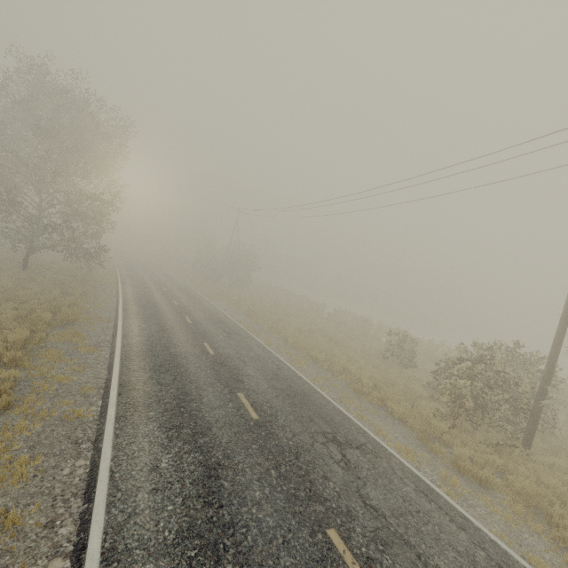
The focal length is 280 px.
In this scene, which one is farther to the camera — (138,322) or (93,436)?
(138,322)

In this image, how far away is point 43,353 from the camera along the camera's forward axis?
9711mm

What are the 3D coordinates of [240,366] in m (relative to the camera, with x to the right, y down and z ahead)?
(-1.82, 3.43, 11.74)

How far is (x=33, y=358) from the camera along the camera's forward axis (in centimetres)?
927

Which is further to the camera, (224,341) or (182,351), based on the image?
(224,341)

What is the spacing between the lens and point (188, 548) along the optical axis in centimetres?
427

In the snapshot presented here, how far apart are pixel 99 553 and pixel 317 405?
711 cm

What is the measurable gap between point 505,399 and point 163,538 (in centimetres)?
1128

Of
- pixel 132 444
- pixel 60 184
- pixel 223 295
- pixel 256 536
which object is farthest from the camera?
pixel 223 295

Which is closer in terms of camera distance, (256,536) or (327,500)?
(256,536)

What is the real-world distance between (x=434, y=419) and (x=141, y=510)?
9.99 metres

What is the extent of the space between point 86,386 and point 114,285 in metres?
18.4

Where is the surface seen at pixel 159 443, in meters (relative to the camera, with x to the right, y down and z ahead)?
(-2.79, 3.57, 6.36)

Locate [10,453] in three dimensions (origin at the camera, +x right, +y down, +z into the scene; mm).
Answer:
(-5306, 3277, 5504)

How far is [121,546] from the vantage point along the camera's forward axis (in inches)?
163

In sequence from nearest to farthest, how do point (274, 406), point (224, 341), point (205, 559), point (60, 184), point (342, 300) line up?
point (205, 559) < point (274, 406) < point (224, 341) < point (60, 184) < point (342, 300)

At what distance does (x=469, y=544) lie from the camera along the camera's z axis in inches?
218

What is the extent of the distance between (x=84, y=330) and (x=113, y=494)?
9.82 metres

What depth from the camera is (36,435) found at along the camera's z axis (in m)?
6.09

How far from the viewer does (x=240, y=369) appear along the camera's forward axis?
1148 centimetres

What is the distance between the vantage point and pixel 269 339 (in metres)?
18.2

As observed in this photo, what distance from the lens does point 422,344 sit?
25031 millimetres

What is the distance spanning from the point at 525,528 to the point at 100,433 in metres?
10.1
